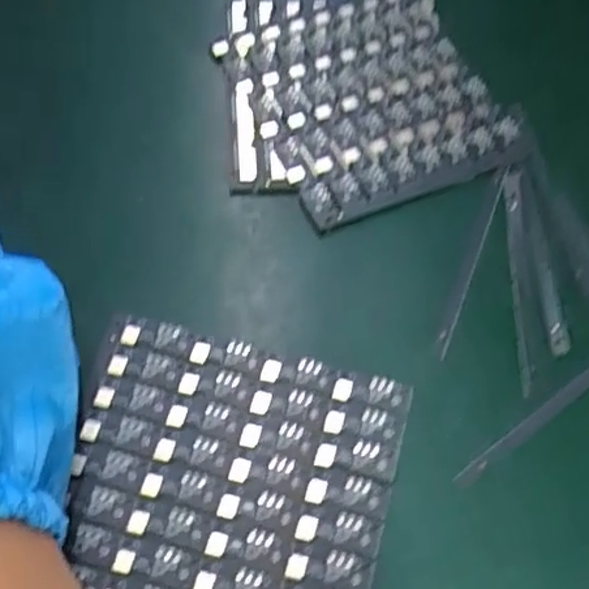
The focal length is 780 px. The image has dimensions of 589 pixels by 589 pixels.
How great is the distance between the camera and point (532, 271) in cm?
28.7

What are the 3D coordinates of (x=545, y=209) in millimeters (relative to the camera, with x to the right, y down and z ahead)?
(98, -33, 307)

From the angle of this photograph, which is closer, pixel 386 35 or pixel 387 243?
pixel 387 243

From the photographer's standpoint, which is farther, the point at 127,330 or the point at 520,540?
the point at 127,330

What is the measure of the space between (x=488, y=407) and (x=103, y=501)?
0.419 feet

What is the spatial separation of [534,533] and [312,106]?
18.5 centimetres

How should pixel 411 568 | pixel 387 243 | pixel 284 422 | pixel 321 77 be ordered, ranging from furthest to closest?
pixel 321 77
pixel 387 243
pixel 284 422
pixel 411 568

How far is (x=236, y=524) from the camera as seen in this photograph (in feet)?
0.776

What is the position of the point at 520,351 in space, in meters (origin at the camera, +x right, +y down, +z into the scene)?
(0.078, 0.020, 0.269)

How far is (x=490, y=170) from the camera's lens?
31.0 centimetres

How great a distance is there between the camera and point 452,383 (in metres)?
0.261

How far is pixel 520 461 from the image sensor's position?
247mm

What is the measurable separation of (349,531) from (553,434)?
0.076 metres

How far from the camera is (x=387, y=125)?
1.040 feet

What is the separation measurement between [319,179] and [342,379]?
8.5cm

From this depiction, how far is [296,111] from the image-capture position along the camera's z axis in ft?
1.048

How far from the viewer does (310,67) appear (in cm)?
33.1

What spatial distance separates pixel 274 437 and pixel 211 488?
0.026 metres

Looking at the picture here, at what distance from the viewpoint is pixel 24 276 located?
0.643 feet

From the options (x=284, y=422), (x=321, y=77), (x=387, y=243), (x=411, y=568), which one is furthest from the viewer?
(x=321, y=77)

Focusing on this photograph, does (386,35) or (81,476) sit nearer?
(81,476)

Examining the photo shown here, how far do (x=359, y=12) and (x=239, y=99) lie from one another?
70mm

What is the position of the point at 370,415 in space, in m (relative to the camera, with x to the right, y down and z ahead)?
(0.025, 0.040, 0.255)
